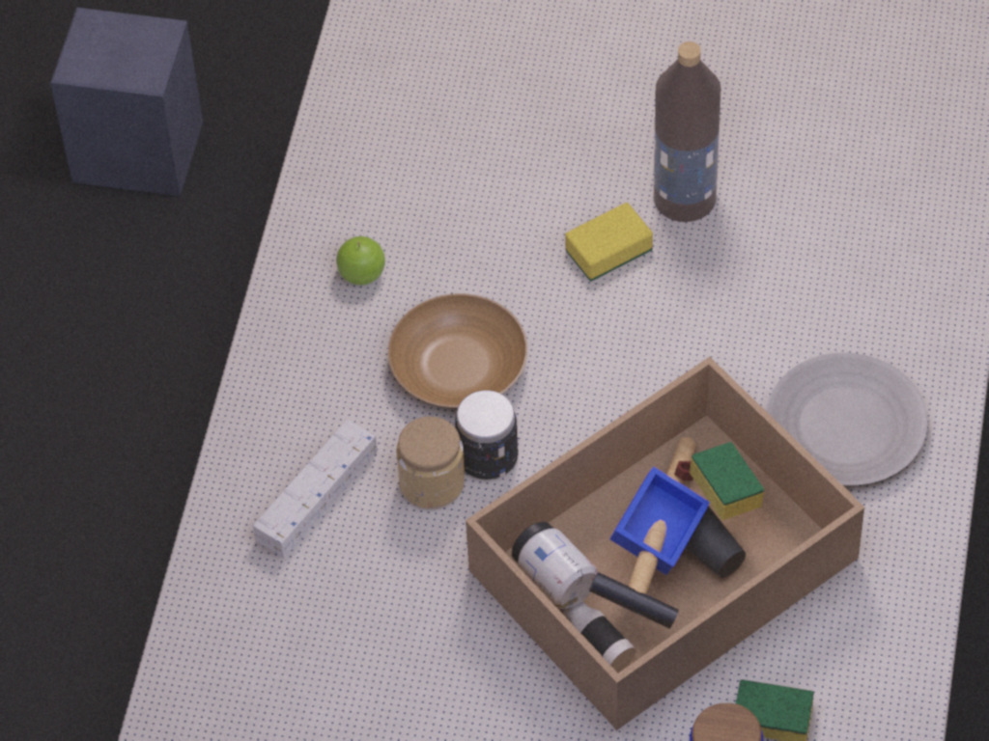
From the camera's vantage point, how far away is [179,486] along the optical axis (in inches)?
201.85

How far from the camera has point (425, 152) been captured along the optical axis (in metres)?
4.529

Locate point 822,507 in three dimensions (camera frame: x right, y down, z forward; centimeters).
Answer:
(41.8, 17.4, 410.6)

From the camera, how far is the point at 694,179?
4370 mm

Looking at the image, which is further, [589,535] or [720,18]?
[720,18]

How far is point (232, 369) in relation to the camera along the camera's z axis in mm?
4322

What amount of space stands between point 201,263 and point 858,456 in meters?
1.551

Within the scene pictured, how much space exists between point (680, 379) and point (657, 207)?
1.286 ft

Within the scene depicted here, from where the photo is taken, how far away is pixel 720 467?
4.063 metres

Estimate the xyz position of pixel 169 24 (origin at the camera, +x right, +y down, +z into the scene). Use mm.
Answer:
(-539, -574, 5337)

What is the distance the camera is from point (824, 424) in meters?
4.238

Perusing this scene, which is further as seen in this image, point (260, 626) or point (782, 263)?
point (782, 263)

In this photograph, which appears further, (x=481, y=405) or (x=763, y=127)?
(x=763, y=127)

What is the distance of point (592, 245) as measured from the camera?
14.356 ft

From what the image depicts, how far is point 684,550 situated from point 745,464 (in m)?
0.148

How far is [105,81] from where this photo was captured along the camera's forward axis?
207.43 inches

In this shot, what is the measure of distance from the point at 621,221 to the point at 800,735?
0.817m
